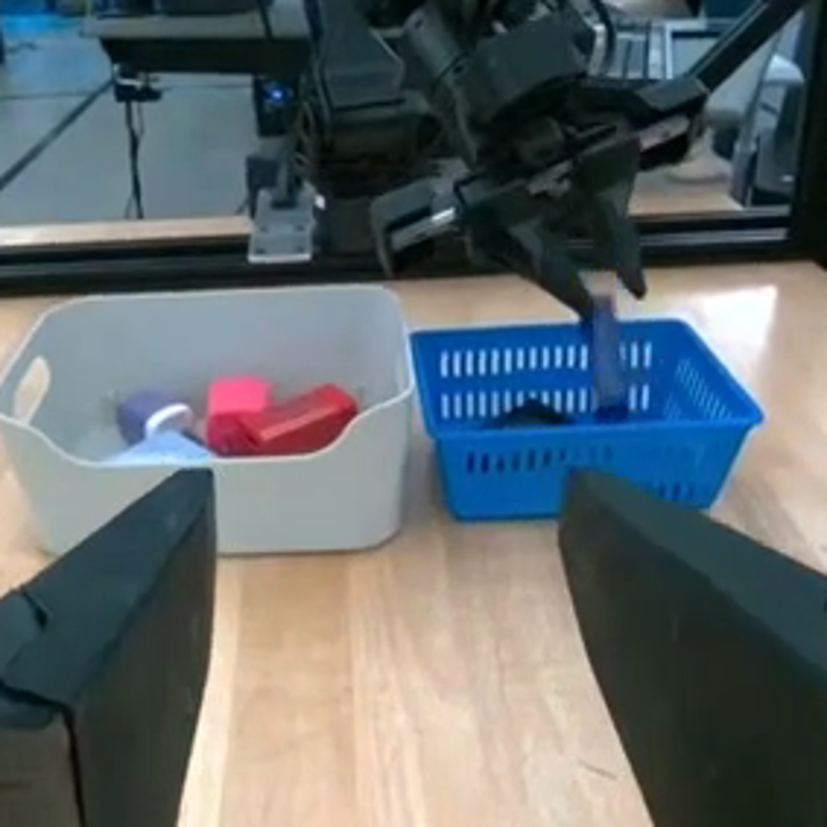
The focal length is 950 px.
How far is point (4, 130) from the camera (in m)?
4.876
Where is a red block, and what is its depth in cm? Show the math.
Location: (299, 425)
Opposite edges: (239, 447), (354, 406)
Size in the image = √((354 − 239)² + (447 − 406)²) = 122 px
Actual size ≈ 6.1 cm
Depth = focal length × actual size ÷ size in the image = 950 × 6.1 ÷ 122 = 47.5 cm
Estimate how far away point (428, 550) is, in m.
0.444
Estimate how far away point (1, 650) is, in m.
0.065
